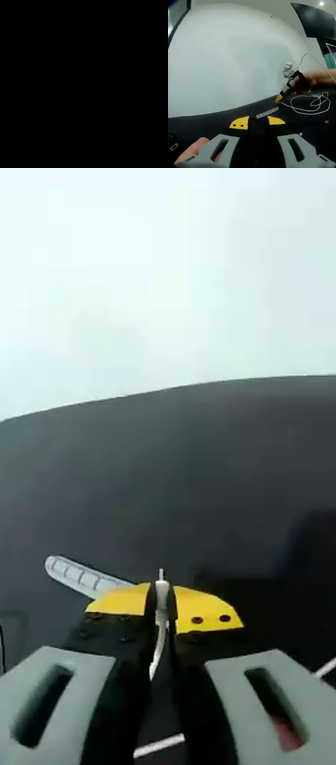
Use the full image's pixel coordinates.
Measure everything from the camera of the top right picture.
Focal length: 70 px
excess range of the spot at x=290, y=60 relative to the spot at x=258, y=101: 32.5 centimetres
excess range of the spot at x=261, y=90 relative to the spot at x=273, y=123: 62.5 centimetres
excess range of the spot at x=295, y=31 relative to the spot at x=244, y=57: 68.4 centimetres
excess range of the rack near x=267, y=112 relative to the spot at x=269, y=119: 21.9 centimetres
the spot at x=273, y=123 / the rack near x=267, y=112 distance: 25.1 centimetres
